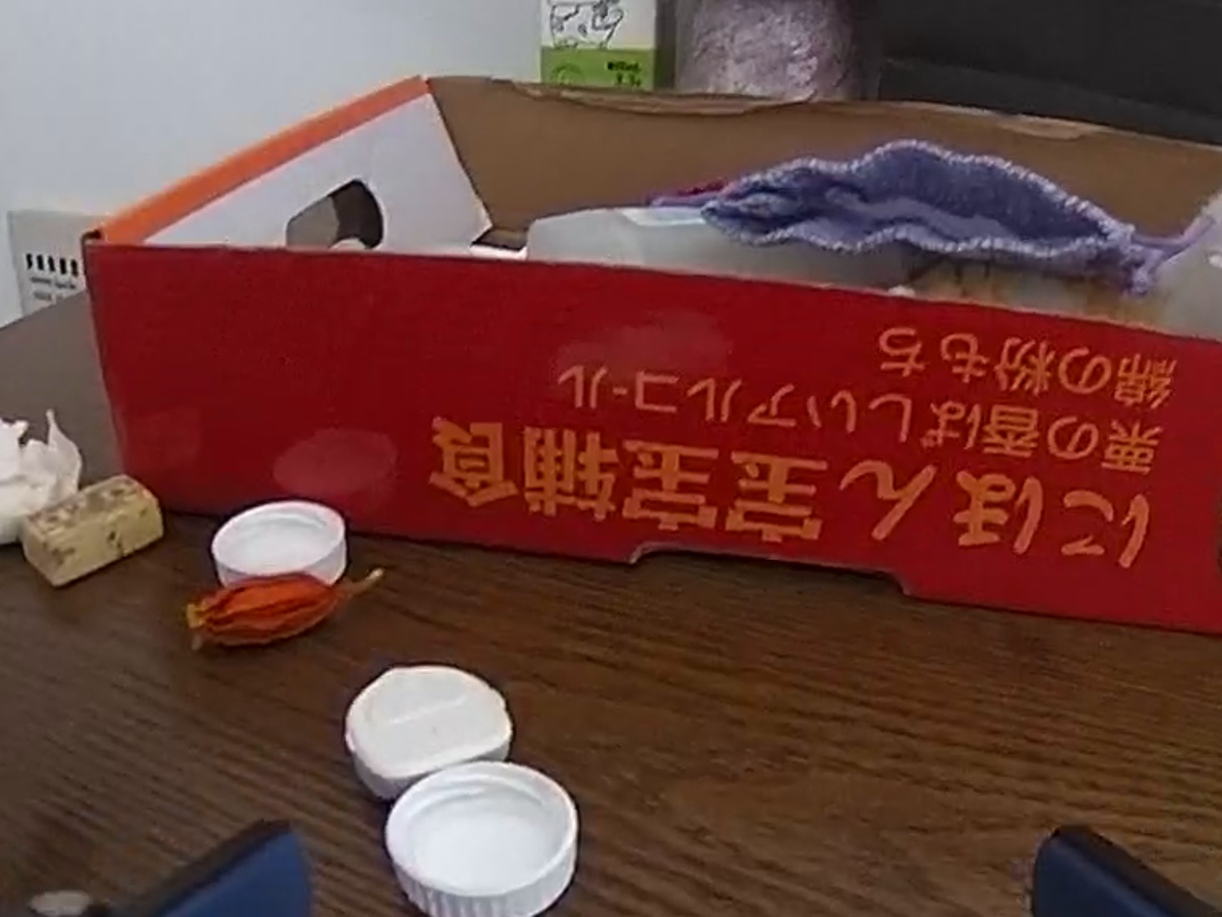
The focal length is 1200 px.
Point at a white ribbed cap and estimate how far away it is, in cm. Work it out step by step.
Location: (483, 840)
Edges: (386, 847), (574, 847)
Apparent size = 574 - 386 = 188 px
Physical size ≈ 2.9 cm
Depth = focal length · physical size / apparent size = 1200 · 2.9 / 188 = 18.5 cm
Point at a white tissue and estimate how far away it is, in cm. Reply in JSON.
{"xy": [0, 470], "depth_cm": 26.2}
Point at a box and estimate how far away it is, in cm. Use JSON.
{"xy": [420, 383], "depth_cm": 24.7}
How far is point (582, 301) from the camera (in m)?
0.23
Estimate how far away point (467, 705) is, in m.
0.21
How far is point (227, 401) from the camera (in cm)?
25.9
